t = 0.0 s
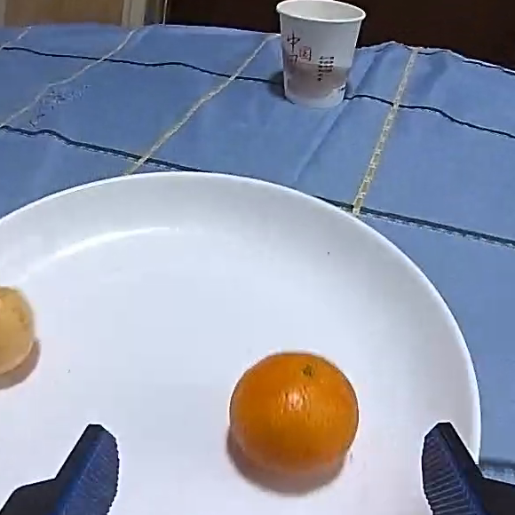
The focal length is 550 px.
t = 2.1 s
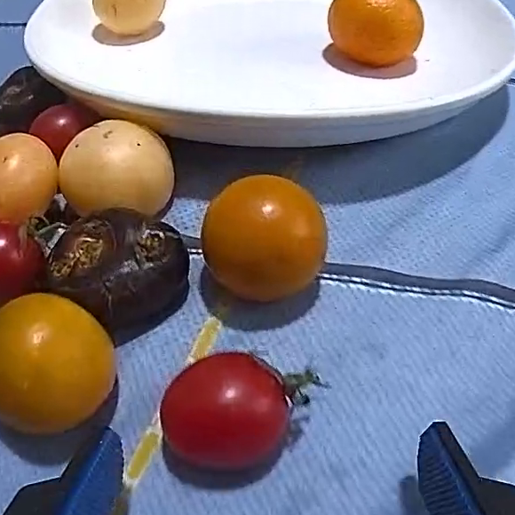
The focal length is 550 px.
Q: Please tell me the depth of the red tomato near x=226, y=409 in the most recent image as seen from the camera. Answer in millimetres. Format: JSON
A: {"estimate_mm": 123}
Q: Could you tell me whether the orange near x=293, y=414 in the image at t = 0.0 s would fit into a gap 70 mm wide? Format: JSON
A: {"estimate": true}
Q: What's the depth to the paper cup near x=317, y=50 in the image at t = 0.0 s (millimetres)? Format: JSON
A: {"estimate_mm": 408}
